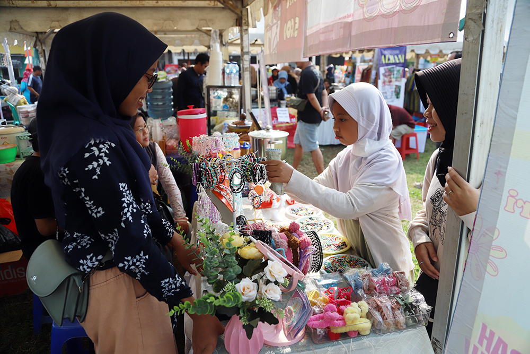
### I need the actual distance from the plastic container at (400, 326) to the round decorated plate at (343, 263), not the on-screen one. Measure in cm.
approx. 44.0 centimeters

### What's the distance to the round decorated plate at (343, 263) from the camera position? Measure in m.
approx. 1.502 meters

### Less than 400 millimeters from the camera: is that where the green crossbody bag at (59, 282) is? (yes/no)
no

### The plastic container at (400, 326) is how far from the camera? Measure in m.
approx. 1.076 meters

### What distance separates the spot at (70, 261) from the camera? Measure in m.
approx. 0.970 meters

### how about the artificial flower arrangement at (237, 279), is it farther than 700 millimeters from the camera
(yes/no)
yes

